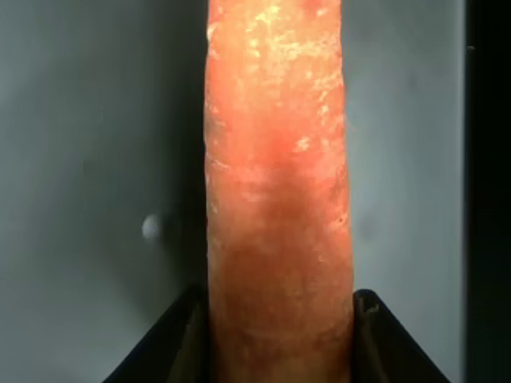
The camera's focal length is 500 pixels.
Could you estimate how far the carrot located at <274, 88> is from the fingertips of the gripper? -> About 4.5 centimeters.
